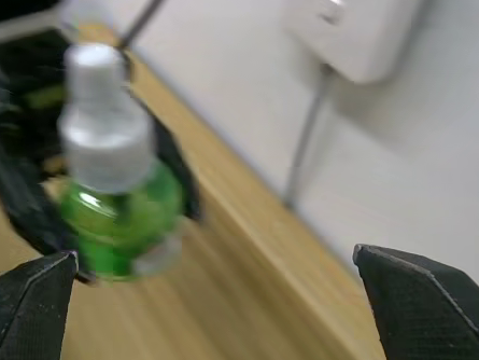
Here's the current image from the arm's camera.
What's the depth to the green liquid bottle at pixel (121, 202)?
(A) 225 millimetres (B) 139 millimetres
B
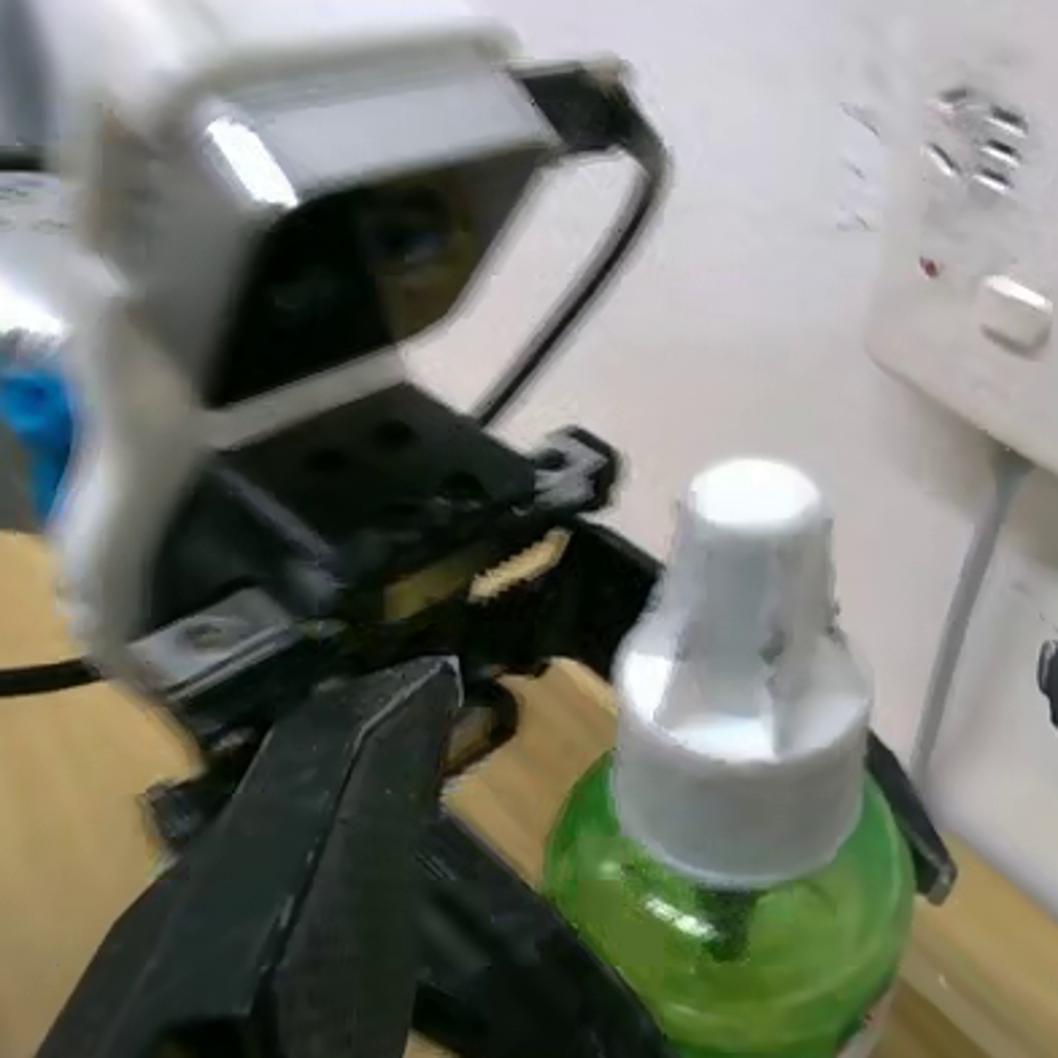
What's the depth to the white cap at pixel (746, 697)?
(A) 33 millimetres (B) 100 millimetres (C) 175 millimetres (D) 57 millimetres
B
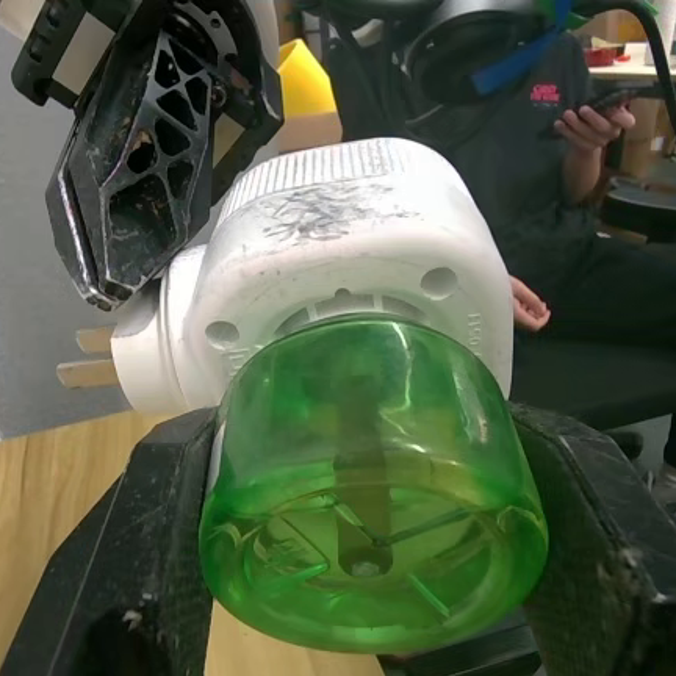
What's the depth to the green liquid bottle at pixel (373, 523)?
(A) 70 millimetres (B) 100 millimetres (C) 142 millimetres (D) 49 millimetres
A
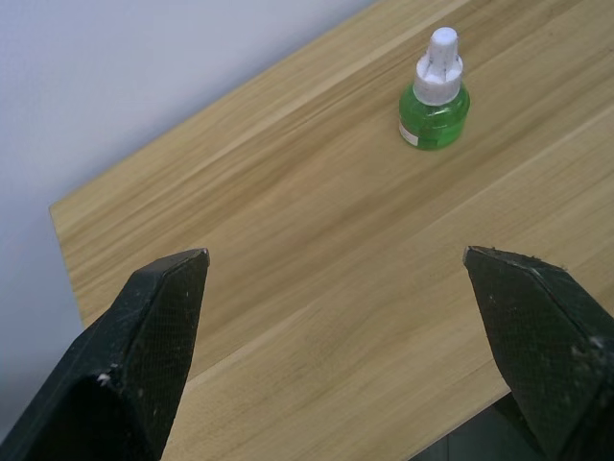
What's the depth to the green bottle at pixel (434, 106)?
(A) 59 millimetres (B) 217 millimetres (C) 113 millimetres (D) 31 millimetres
B
